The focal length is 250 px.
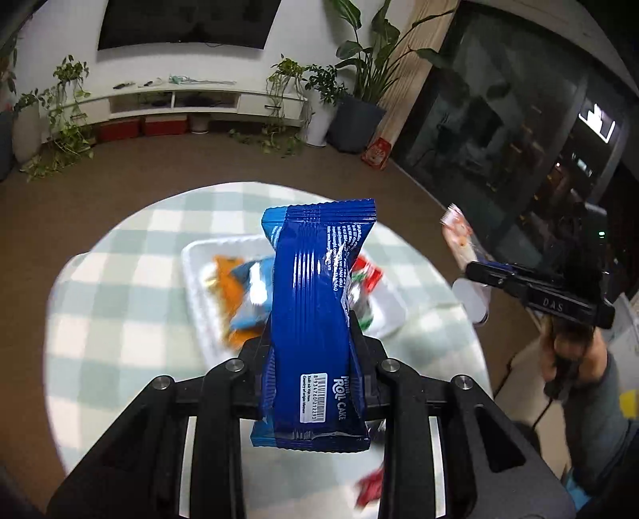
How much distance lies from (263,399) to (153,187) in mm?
1497

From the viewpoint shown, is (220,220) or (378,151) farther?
(378,151)

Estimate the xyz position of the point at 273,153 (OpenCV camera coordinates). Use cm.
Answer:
(-31.4, -83.8, 187.8)

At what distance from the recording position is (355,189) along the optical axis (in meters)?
1.897

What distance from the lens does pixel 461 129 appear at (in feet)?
6.948

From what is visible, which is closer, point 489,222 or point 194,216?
point 194,216

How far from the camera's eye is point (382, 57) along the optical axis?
171.9cm

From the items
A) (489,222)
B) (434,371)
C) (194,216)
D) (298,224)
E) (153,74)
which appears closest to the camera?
(298,224)

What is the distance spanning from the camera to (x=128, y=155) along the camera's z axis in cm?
132.8

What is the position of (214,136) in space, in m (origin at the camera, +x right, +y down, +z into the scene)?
(-0.855, -1.051, 1.856)

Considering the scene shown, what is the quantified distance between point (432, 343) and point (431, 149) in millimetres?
2812

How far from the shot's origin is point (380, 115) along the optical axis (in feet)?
7.055

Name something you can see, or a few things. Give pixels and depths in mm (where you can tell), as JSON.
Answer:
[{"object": "white tray", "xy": [191, 260], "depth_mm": 319}, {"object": "blue roll cake packet", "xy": [317, 315], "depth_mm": 100}, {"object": "red packet", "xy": [369, 485]}]

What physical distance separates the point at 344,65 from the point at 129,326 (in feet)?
8.349

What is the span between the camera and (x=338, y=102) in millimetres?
2056

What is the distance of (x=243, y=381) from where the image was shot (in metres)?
0.074

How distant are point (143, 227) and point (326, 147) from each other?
2.361m

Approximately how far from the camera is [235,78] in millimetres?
1657
